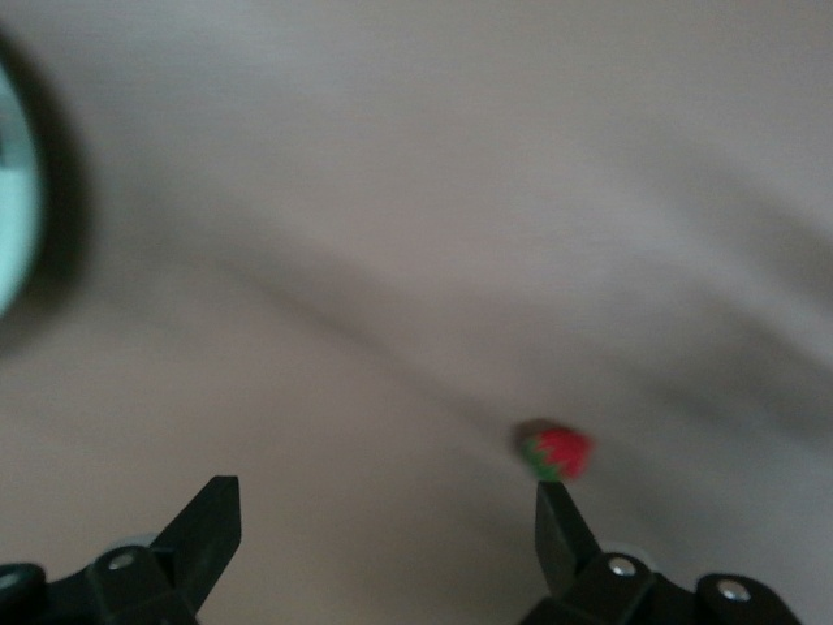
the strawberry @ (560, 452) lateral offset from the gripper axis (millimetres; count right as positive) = 83
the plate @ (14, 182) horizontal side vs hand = left
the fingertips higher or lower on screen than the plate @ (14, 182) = lower
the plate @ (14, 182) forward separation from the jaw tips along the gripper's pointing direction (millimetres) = 81
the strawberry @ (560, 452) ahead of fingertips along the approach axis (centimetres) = 9.8
